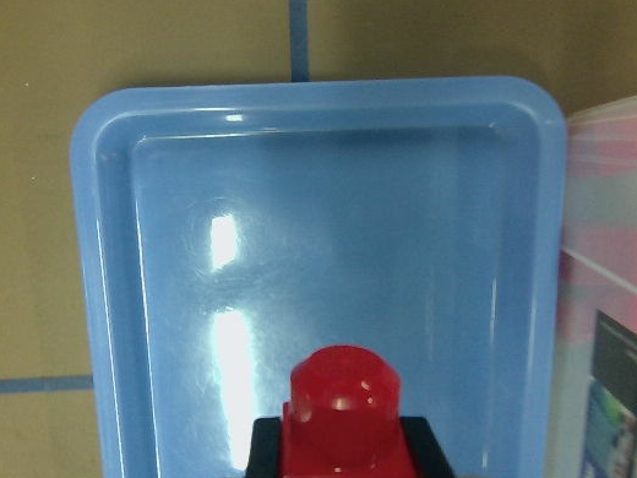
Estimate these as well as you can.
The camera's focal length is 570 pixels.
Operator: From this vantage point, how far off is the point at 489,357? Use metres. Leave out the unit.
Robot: 0.355
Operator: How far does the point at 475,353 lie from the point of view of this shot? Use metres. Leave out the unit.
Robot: 0.356
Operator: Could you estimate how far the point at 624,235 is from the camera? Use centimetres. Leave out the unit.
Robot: 24.5
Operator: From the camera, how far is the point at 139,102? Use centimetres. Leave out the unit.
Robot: 29.4
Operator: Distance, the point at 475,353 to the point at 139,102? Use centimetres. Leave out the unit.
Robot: 24.6
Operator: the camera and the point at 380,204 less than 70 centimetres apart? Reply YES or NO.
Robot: YES
